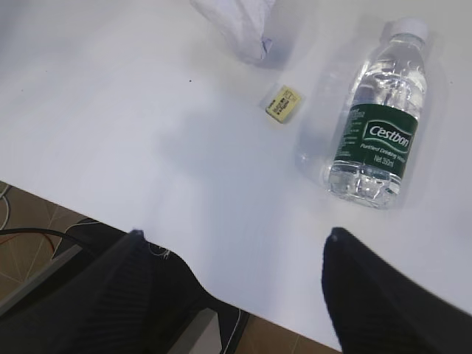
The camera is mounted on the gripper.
Estimate how far the yellow eraser at pixel (x=284, y=103) sits to the left or right of the gripper tips.
(a) left: 55 mm (b) right: 55 mm
=> b
What is the forward (approach-axis) distance from the jaw tips to the yellow eraser at pixel (x=284, y=103)?
(a) 497 mm (b) 66 mm (c) 254 mm (d) 130 mm
=> c
